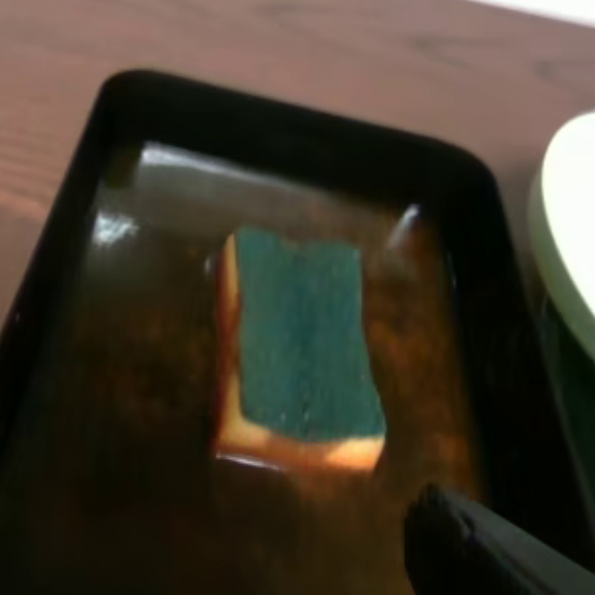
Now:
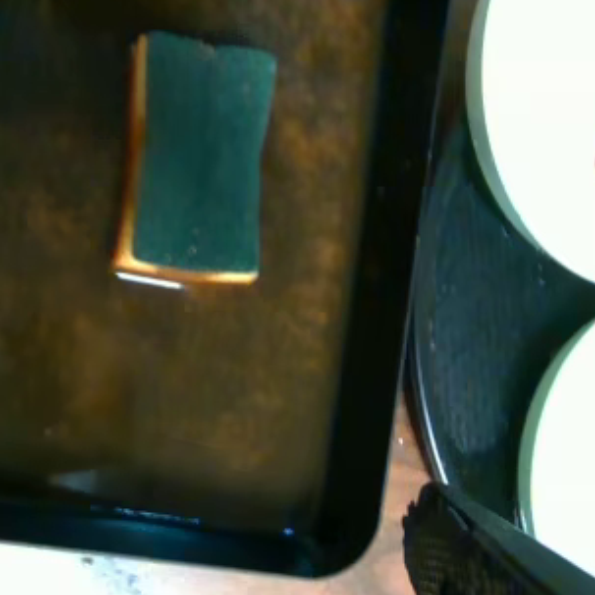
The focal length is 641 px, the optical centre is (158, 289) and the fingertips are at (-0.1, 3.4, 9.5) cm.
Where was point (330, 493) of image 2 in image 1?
out of view
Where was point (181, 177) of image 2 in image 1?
[284, 346]
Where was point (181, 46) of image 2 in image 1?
[268, 237]
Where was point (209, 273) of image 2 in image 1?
[328, 444]
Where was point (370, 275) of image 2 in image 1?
[508, 459]
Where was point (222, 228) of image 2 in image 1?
[336, 392]
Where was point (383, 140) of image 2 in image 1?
[472, 335]
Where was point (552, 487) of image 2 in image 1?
out of view
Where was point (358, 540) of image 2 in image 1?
out of view
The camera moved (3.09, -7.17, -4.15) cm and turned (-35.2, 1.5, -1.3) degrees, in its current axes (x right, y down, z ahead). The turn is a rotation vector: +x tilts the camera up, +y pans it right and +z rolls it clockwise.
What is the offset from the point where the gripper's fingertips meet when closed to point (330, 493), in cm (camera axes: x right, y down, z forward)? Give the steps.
Match in image 1: out of view, so can't triangulate
Depth ≈ 26.0 cm
Right of the camera = (x − centre x) × depth ÷ focal length = (330 − 158) × 26.0 ÷ 641 = 7.0 cm
Down from the camera = (y − centre y) × depth ÷ focal length = (493 − 289) × 26.0 ÷ 641 = 8.3 cm
Offset = (right, down, depth) − fingertips = (7.0, 8.3, 26.0) − (-0.1, 3.4, 9.5) = (7.1, 4.9, 16.5) cm
Would closing now pinch that exact spot? no
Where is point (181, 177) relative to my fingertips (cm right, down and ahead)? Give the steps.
Match in image 1: (284, 346)
Lens distortion: small
With the camera's turn undone = (284, 346) rotated by (35.2, -1.5, 1.3) degrees = (287, -79)
Disparity in y = -79 − 177 = -256 px
Pixels from centre = -79 − 289 = -368 px
Depth = (focal length × move down − pixels from centre × move ahead) ÷ disparity = (641 × (-7.17) − (-368) × (-4.15)) ÷ (-256) = (-4595.97 − 1527.2) ÷ (-256) = -6123.17 ÷ (-256) = 23.9 cm
Right of the camera = (x − centre x) × depth ÷ focal length = (181 − 158) × 23.9 ÷ 641 = 0.9 cm
Down from the camera = (y − centre y) × depth ÷ focal length = (177 − 289) × 23.9 ÷ 641 = -4.2 cm
Offset = (right, down, depth) − fingertips = (0.9, -4.2, 23.9) − (-0.1, 3.4, 9.5) = (1.0, -7.6, 14.4) cm
Would closing now pinch that exact spot? no
